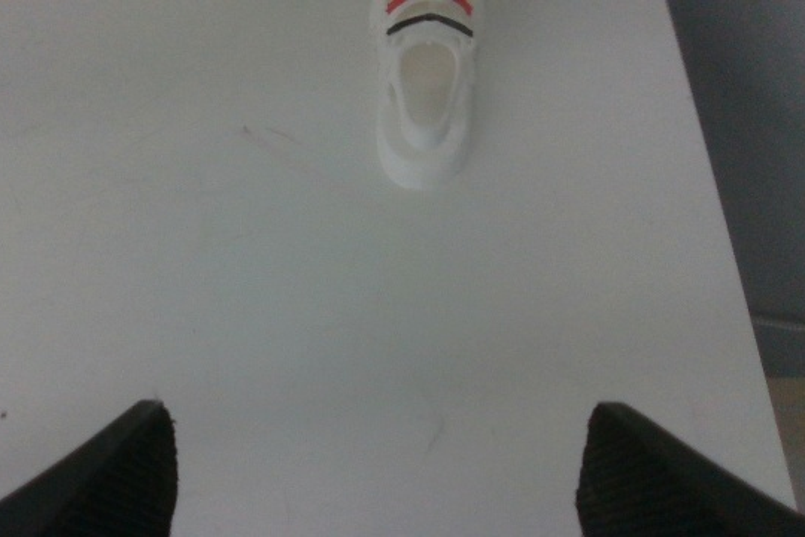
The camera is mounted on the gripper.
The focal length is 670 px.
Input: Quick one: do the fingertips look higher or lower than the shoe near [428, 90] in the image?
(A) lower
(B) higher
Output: A
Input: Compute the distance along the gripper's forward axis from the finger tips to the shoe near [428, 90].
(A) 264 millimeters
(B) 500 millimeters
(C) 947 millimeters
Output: A
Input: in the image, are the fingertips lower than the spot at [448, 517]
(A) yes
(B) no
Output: B
